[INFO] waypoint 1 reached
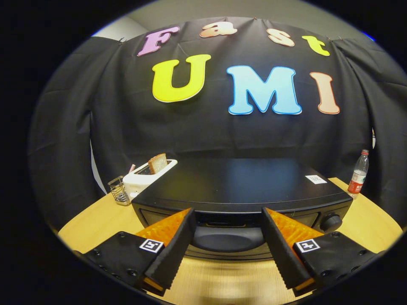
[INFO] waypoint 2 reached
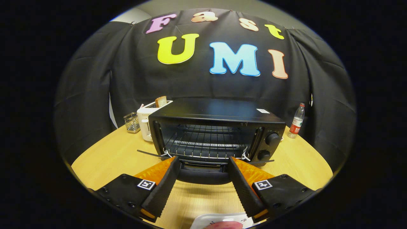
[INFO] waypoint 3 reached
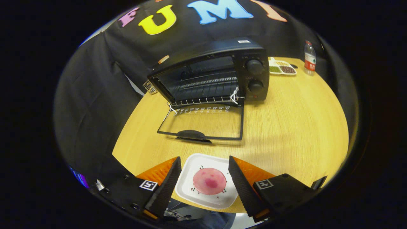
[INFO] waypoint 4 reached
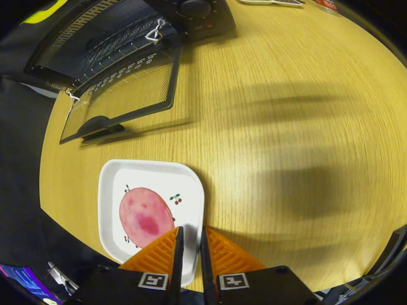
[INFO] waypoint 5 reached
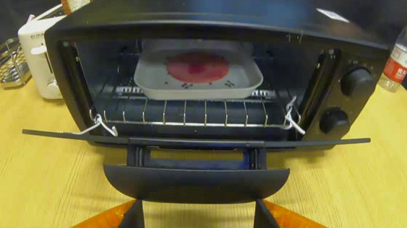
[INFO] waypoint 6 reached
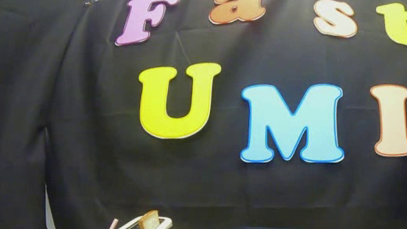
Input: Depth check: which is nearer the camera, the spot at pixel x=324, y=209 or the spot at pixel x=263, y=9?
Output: The spot at pixel x=324, y=209.
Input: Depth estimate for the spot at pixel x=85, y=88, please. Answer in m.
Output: Approximately 1.157 metres.
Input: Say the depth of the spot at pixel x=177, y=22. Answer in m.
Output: Approximately 1.130 metres.
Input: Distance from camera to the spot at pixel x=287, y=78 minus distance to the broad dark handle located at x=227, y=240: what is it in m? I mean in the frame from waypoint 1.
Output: Approximately 0.402 metres.
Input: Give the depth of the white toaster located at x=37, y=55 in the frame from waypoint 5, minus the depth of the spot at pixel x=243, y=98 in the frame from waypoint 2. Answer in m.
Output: -0.392 metres.
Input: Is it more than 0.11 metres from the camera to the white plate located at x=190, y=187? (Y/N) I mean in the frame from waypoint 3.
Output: Y.
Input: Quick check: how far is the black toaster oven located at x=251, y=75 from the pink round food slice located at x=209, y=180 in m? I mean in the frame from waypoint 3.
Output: Approximately 0.283 metres.
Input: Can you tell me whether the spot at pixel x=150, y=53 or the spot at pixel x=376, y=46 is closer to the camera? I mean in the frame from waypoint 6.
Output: The spot at pixel x=376, y=46.
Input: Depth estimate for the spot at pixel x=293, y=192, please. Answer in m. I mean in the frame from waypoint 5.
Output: Approximately 0.237 metres.
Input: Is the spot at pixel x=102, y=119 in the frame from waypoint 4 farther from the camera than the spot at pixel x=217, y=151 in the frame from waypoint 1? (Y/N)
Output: N.
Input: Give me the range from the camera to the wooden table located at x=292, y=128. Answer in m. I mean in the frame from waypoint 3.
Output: Approximately 0.199 metres.
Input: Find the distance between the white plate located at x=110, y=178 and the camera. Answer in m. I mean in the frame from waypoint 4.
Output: Approximately 0.191 metres.
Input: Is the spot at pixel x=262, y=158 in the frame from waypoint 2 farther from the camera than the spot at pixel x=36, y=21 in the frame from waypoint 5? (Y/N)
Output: N.
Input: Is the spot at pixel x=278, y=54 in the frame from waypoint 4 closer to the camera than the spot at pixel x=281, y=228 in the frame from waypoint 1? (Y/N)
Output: N.
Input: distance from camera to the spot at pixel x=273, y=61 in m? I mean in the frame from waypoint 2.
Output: Approximately 0.566 metres.
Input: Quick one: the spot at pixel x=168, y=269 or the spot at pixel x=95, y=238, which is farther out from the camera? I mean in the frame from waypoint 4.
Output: The spot at pixel x=95, y=238.
